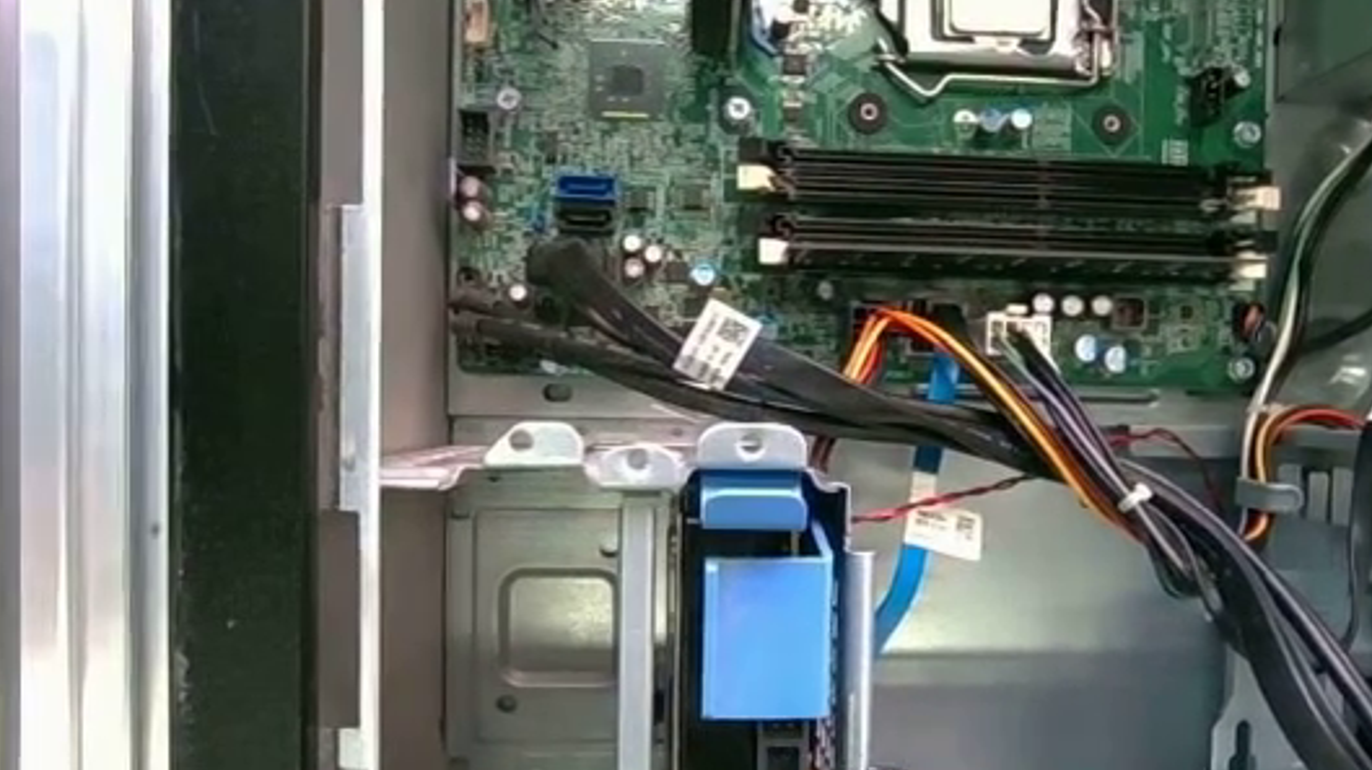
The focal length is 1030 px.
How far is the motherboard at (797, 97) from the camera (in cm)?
31.1
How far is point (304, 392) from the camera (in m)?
0.142
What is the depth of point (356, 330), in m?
0.148
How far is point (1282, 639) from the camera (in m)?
0.226
